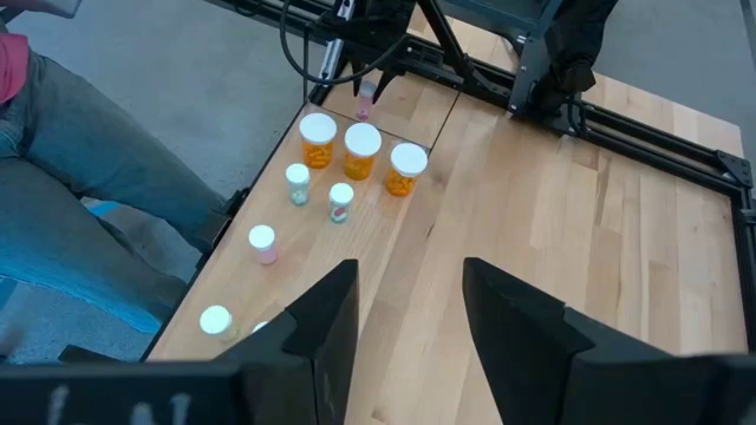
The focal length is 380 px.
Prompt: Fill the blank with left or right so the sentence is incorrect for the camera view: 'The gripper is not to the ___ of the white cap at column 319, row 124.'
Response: right

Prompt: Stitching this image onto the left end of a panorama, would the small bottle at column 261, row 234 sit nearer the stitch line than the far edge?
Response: no

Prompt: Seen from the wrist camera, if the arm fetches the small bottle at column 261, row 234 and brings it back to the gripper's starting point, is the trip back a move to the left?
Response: no

